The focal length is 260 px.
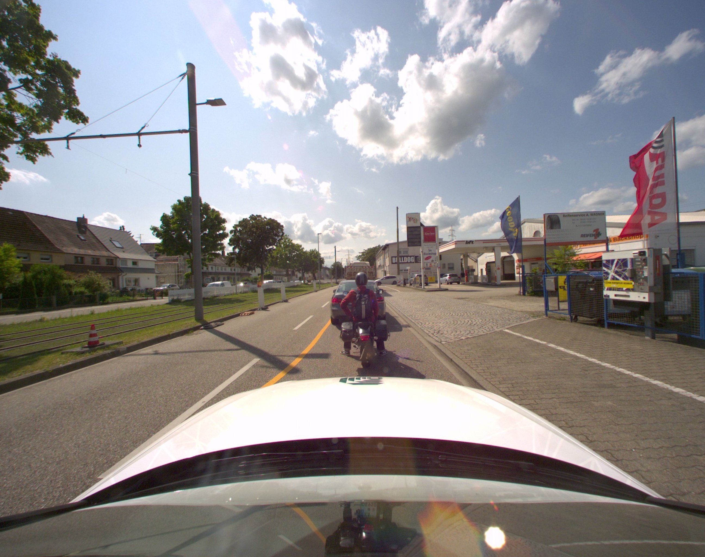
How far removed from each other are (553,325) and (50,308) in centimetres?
3108

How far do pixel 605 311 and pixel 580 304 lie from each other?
0.80 m

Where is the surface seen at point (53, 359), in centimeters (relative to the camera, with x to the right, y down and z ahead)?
(-624, 167, 542)

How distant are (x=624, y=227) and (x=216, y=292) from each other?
30448 millimetres

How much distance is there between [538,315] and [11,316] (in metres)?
28.7

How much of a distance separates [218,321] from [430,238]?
2037 cm

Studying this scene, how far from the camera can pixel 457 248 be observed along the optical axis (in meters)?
30.4

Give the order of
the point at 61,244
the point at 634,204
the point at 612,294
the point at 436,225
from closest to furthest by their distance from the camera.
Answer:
the point at 612,294 → the point at 634,204 → the point at 436,225 → the point at 61,244

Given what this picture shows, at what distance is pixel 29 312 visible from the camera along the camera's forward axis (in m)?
18.6

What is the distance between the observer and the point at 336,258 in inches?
2765

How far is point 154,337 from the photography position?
7.31 m

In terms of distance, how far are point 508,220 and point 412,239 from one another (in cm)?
974

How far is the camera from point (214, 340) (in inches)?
280

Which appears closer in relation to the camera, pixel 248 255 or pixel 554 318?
pixel 554 318

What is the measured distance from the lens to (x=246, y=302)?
20.5 metres

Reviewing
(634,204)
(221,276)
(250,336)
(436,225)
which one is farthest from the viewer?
(221,276)

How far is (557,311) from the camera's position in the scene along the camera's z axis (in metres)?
9.39

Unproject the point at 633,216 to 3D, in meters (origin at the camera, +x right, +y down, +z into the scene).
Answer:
(9.59, -2.05, 9.14)

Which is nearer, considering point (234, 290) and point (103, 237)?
point (234, 290)

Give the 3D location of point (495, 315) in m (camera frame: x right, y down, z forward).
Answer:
(4.60, 1.28, 8.81)

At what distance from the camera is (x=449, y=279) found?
35.3 metres

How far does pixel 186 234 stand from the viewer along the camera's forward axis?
937 inches

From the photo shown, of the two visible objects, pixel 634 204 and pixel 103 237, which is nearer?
pixel 634 204
